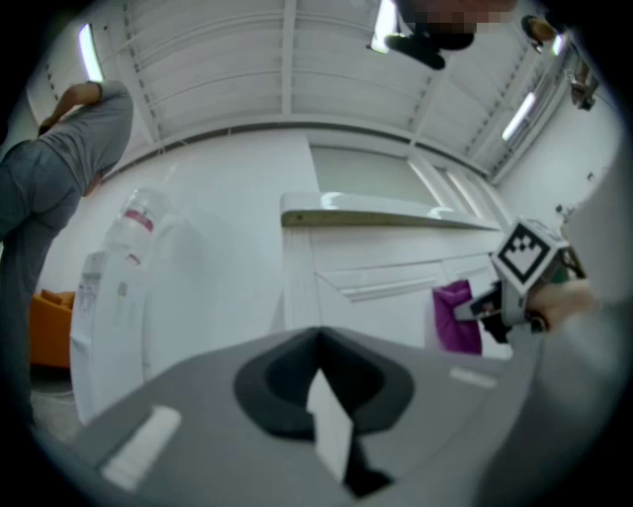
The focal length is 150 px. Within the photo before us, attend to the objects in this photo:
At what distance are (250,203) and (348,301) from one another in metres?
0.958

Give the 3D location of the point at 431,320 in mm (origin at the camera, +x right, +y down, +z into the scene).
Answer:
(209, 122, 226)

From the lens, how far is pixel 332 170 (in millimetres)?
1448

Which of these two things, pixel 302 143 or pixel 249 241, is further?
pixel 302 143

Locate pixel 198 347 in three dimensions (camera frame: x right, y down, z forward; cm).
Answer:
(-56.0, 42.9, 51.1)

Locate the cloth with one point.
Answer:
(457,337)

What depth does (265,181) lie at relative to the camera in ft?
3.394

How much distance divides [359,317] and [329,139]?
215.4 centimetres

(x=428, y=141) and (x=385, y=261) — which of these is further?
(x=428, y=141)

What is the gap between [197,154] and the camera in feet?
3.861

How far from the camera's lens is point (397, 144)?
69.96 inches

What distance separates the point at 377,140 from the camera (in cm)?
171.8

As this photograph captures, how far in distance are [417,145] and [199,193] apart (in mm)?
3115

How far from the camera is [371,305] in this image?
0.225 m

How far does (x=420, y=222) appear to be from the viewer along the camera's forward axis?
0.307 metres

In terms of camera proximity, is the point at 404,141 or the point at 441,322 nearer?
the point at 441,322

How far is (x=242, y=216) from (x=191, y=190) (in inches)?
24.38

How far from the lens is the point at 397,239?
0.951 feet
